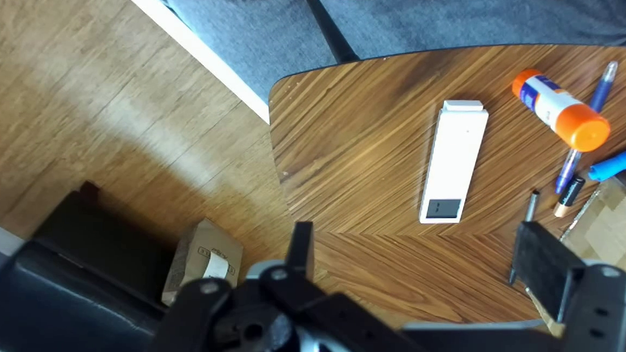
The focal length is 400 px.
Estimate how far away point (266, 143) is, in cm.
143.8
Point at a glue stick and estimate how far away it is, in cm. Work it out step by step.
Position in the image: (578, 124)
Endpoints: (548, 124), (571, 96)
Size in the image = √((571 − 548)² + (124 − 96)²) = 36 px
Real size ≈ 2.6 cm
Distance = focal length × real size / size in the image = 400 × 2.6 / 36 = 28.9 cm
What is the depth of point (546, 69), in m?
0.35
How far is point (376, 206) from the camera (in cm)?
43.5
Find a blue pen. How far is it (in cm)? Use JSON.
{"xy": [604, 85], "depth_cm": 36.0}
